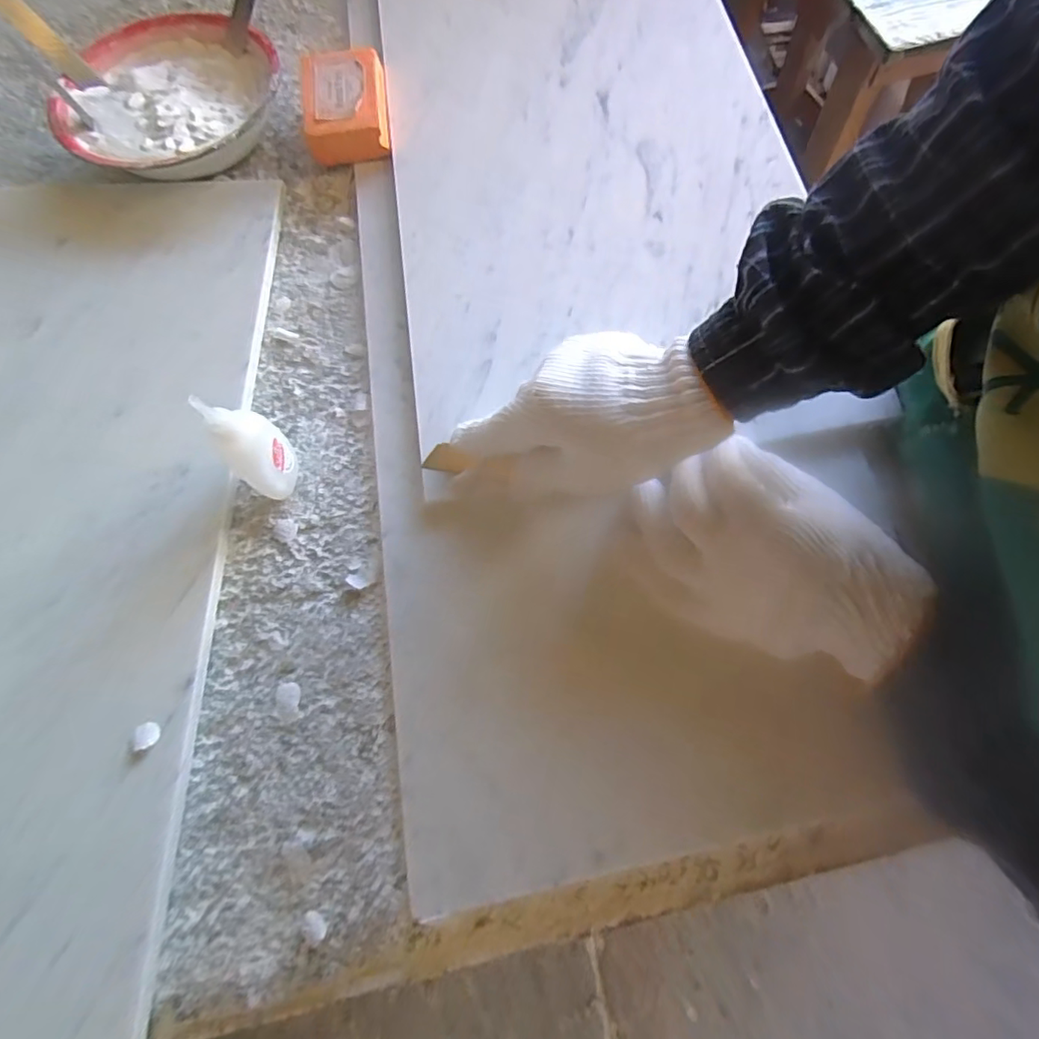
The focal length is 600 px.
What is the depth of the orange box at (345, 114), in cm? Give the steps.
Endpoints: (345, 49), (345, 166)
Real span ≈ 9.1 cm
Span in the image = 166 − 49 = 117 px
Distance = focal length × real span ÷ span in the image = 600 × 9.1 ÷ 117 = 46.7 cm
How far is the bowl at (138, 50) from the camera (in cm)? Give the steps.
Endpoints: (46, 99), (271, 99)
Real span ≈ 17.8 cm
Span in the image = 271 − 46 = 225 px
Distance = focal length × real span ÷ span in the image = 600 × 17.8 ÷ 225 = 47.5 cm
